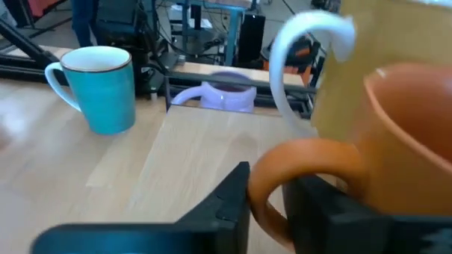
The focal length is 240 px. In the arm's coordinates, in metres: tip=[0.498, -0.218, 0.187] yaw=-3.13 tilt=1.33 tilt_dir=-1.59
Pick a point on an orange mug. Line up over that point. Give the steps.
Orange mug: at (388, 142)
Spot straight below the gripper: (247, 233)
Error right in the picture ≈ 0.025 m
Error up in the picture ≈ -0.026 m (measured in the arm's xy plane; from this camera angle, the point appears above the landing spot)
Picture right, in the arm's axes = (cos(yaw), sin(yaw)) = (cos(-3.13), sin(-3.13)) = (-1.000, -0.012)
Picture up, in the arm's axes = (-sin(yaw), cos(yaw)) = (0.012, -1.000)
Move = error right × picture right + error up × picture up = 0.025 × (-1.000, -0.012) + (-0.026) × (0.012, -1.000) = (-0.025, 0.026) m
New position = tip + move = (0.498, -0.218) + (-0.025, 0.026) = (0.473, -0.192) m
Distance to move = √((-0.025)² + 0.026²) = 0.036 m
Already lined up (within 0.02 m)? 0.036 ≥ 0.02, so no
